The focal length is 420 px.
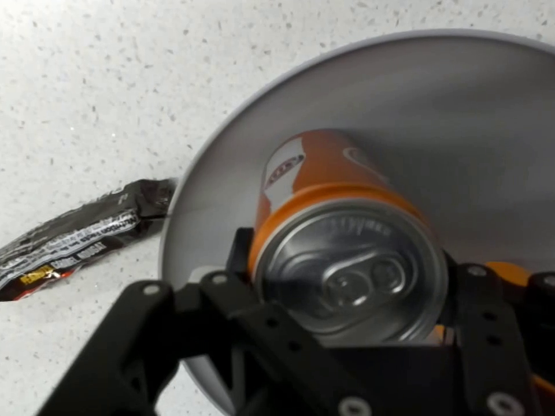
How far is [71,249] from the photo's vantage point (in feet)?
0.692

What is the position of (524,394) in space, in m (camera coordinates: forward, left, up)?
(0.074, -0.041, -0.031)

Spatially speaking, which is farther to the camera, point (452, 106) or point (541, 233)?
point (541, 233)

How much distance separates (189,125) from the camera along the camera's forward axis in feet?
0.696

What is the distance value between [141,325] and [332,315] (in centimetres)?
6.2

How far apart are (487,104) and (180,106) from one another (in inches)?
5.71

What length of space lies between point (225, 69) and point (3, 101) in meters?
0.119

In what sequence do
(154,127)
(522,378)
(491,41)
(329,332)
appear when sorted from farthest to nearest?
1. (154,127)
2. (491,41)
3. (329,332)
4. (522,378)

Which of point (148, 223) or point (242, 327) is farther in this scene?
point (148, 223)

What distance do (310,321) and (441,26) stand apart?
0.144 meters

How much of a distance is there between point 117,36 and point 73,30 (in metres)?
0.022

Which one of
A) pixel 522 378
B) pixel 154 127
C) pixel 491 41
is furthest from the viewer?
pixel 154 127

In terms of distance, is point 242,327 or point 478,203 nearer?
point 242,327

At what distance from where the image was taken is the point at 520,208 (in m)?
0.219

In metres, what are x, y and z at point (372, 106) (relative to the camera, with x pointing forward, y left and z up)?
(0.202, -0.044, 0.048)

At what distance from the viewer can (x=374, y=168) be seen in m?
0.158

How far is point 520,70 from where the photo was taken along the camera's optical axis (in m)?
0.192

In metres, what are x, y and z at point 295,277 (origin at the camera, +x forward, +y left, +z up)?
(0.132, -0.005, -0.021)

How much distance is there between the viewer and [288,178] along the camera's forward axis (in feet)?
0.497

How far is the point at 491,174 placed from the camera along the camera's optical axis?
0.213 m

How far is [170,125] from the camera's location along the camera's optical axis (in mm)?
213

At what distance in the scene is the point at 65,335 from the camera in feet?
0.875

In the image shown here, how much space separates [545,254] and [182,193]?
189 mm
